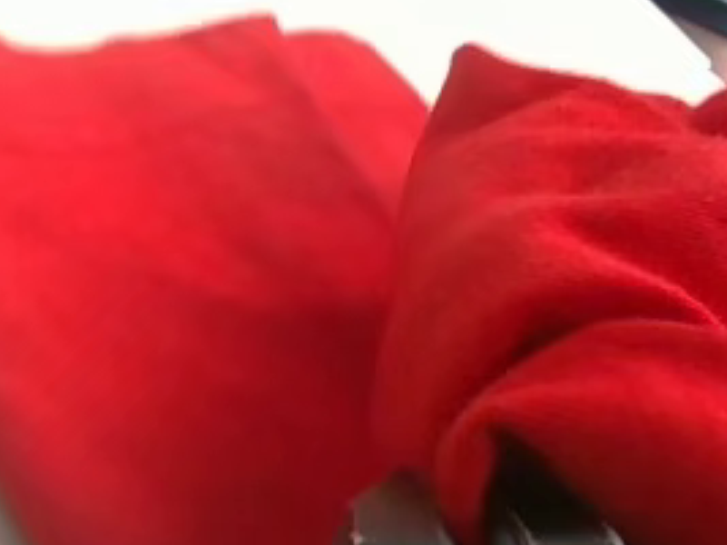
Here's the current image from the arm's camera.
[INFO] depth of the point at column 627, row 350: 8.8 cm.
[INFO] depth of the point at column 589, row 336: 9.1 cm.
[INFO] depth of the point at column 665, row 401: 8.0 cm.
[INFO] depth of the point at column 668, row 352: 8.7 cm.
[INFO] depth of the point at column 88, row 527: 11.9 cm.
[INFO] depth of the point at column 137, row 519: 12.3 cm.
